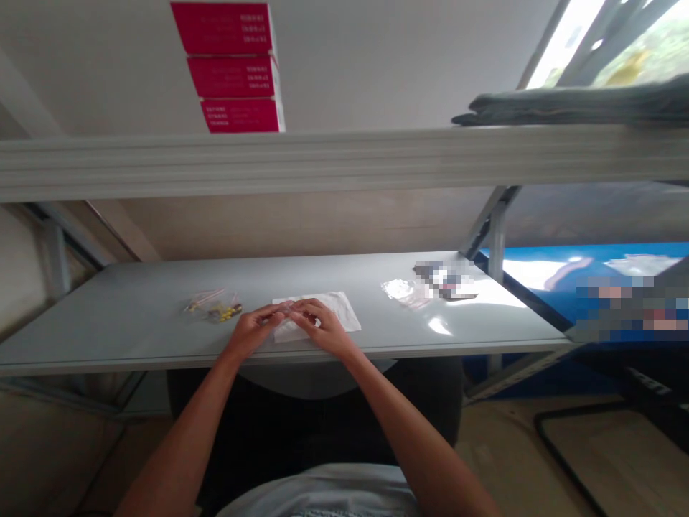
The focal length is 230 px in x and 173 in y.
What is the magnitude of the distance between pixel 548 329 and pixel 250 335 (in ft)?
1.862

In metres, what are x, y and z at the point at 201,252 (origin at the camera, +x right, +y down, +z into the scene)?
(-0.609, -0.033, 0.904)

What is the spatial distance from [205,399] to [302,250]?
2.549 feet

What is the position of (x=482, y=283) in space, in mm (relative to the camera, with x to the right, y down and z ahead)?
(347, 87, 632)

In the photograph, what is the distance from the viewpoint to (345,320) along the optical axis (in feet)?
1.582

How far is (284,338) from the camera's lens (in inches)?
17.02

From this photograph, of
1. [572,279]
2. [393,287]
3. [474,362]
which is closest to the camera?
[393,287]

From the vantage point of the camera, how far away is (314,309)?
40.3cm

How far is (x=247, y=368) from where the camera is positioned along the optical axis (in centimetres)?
51.1

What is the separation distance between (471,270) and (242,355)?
2.061ft

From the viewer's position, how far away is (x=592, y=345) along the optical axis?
1.602ft

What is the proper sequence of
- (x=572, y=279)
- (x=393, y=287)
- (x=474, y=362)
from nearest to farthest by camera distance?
(x=393, y=287), (x=572, y=279), (x=474, y=362)

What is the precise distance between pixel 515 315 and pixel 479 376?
37.2cm

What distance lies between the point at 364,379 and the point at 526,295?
481 mm

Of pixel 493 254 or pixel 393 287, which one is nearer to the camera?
pixel 393 287

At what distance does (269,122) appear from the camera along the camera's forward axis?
33.1 cm

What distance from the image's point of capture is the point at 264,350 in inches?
16.67

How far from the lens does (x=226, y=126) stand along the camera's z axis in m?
0.326

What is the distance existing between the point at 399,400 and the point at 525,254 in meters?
0.770

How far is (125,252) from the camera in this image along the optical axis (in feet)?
2.345

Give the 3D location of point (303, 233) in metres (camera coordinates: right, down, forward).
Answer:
(-0.178, -0.139, 0.953)

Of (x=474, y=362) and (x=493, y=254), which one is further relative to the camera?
(x=474, y=362)
